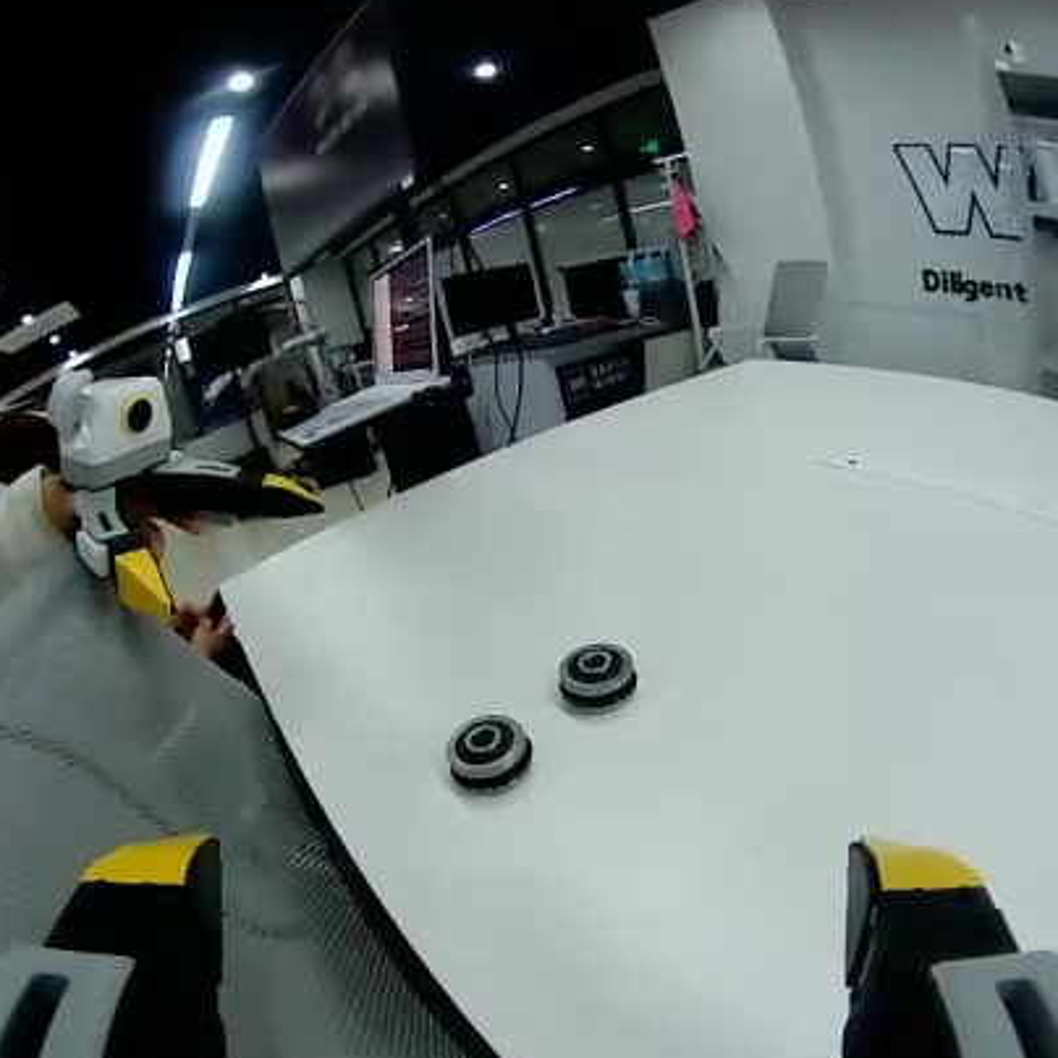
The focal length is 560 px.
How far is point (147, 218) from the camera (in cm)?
273.8
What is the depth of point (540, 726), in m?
0.304
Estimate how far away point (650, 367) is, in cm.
242.6
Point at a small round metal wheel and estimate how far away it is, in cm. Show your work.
Pixel: (488, 750)
Edge pixels: (451, 772), (526, 735)
Span in the image = sqrt((526 - 451)**2 + (772 - 735)**2) = 84 px
Physical span ~ 4.3 cm
Depth = focal length * physical span / span in the image = 560 * 4.3 / 84 = 28.7 cm
